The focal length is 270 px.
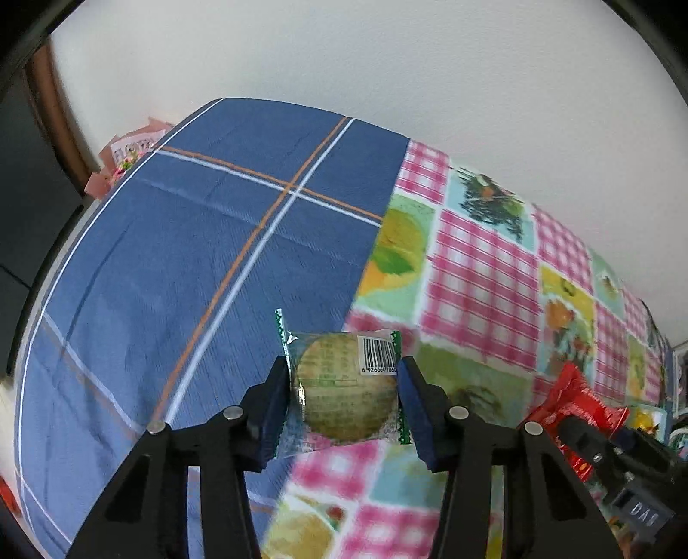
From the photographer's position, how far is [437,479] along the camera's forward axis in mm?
140

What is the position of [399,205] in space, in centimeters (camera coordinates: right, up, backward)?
(5.0, 7.9, -22.1)

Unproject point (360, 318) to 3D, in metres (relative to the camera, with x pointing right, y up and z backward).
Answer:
(0.012, -0.016, -0.177)

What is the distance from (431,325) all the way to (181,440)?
167 millimetres

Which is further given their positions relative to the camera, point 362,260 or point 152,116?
point 152,116

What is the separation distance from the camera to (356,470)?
0.138 meters

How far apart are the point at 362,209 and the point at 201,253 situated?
13.6 centimetres

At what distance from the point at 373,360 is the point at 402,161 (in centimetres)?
22.2

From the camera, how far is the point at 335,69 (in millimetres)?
229

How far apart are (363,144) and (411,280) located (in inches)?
6.50

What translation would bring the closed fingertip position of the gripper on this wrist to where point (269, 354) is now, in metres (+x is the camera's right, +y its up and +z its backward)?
(-0.046, -0.003, -0.029)

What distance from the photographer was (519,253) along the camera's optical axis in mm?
221

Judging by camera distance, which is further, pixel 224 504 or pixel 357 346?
pixel 357 346

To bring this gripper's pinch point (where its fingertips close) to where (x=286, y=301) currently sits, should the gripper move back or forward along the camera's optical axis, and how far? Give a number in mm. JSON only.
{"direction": "forward", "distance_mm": 45}

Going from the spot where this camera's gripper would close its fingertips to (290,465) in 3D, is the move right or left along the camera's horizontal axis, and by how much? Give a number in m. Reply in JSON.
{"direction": "left", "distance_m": 0.032}

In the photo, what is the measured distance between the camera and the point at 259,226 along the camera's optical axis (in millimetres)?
195

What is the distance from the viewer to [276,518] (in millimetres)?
118

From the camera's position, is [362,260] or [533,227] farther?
[533,227]

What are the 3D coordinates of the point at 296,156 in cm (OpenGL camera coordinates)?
(-4.5, 13.7, -23.3)

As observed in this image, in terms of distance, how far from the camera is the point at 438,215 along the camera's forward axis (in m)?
0.222

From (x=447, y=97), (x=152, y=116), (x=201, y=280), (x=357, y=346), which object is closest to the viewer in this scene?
(x=357, y=346)

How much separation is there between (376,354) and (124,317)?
0.183 m

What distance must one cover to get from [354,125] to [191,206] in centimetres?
20.6

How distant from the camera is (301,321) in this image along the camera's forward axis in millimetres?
171

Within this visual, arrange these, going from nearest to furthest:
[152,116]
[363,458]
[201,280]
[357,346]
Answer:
[357,346] → [363,458] → [201,280] → [152,116]

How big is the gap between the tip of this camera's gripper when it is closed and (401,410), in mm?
38

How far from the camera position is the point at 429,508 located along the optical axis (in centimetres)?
13.1
